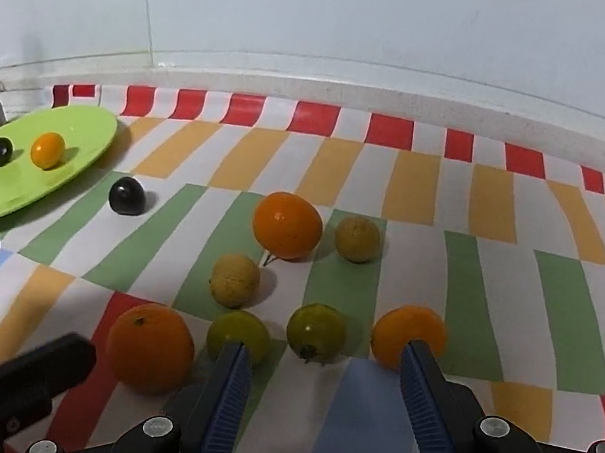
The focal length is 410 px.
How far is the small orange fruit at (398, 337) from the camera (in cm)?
18.6
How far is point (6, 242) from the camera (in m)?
0.235
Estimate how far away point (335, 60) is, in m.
0.373
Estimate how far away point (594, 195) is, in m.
0.324
